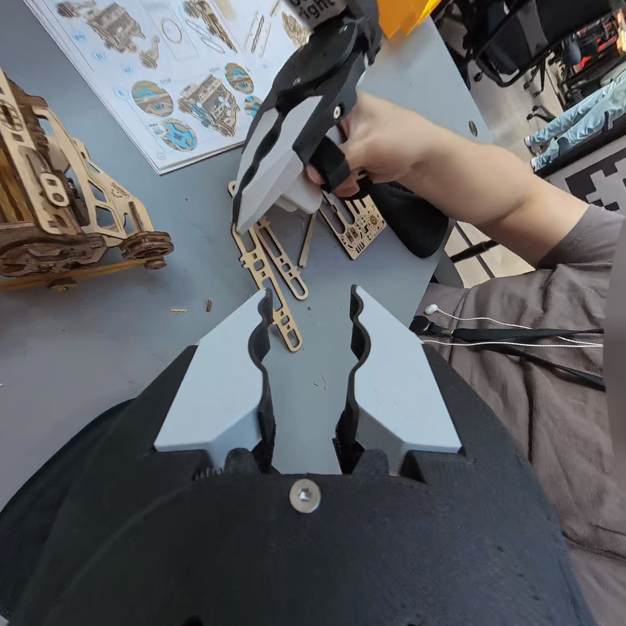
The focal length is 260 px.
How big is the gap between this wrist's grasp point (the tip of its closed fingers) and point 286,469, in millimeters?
178

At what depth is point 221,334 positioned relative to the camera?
0.098 metres

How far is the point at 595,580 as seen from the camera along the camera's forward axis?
218 millimetres

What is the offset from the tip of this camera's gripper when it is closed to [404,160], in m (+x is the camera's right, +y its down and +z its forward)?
(0.084, -0.124, 0.086)

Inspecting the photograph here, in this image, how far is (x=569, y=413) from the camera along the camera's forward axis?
0.903 ft

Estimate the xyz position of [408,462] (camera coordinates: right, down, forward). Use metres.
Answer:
(0.023, 0.035, 0.062)

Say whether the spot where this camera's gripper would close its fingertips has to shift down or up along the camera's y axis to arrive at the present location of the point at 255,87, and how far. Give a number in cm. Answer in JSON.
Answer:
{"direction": "up", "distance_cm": 21.8}

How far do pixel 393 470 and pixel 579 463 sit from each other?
12.34 inches

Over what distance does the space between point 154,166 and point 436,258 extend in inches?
15.10

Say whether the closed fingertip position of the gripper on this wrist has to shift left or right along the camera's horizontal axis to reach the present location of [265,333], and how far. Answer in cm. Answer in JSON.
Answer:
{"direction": "left", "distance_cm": 1.8}

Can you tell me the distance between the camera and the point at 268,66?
283mm

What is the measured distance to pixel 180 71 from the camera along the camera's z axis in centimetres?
23.1

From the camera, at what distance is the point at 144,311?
0.197 metres

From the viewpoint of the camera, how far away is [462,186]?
0.312 meters

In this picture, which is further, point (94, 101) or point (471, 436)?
point (94, 101)

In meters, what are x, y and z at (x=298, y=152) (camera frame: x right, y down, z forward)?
(-0.010, -0.104, 0.170)

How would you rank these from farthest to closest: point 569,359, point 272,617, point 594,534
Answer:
point 569,359
point 594,534
point 272,617

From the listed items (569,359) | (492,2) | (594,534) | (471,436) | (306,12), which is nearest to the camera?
(471,436)

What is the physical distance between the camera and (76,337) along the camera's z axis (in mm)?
174

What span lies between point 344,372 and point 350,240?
0.513ft

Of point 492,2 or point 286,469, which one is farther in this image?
point 492,2

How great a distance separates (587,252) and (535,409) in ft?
0.783

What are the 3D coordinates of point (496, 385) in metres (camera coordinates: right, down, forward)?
(0.224, 0.089, 0.322)

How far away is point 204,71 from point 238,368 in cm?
29.8

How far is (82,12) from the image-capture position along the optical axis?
0.199 metres

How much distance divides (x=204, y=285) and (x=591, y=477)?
0.390 metres

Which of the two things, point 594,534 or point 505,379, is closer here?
point 594,534
